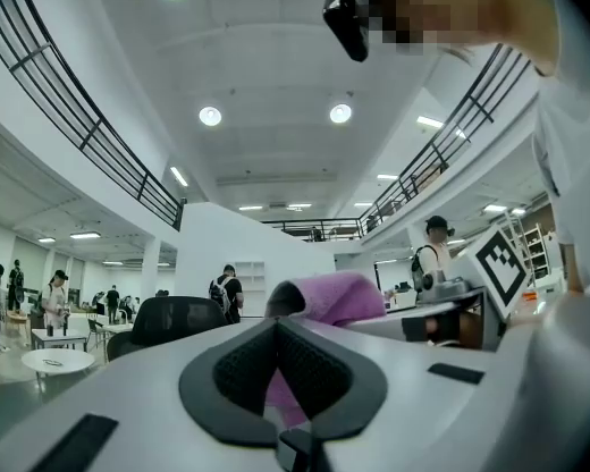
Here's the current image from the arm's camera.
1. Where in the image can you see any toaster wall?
I can't spot any toaster wall.
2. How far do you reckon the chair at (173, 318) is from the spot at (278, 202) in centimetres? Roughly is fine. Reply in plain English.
About 686cm.
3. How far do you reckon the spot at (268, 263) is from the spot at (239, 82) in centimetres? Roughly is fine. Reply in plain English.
Best guess: 406cm.
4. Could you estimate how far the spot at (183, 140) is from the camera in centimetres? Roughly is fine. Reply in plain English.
Depth: 344cm.
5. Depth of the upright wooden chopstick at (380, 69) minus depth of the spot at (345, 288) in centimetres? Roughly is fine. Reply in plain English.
I don't see an upright wooden chopstick.
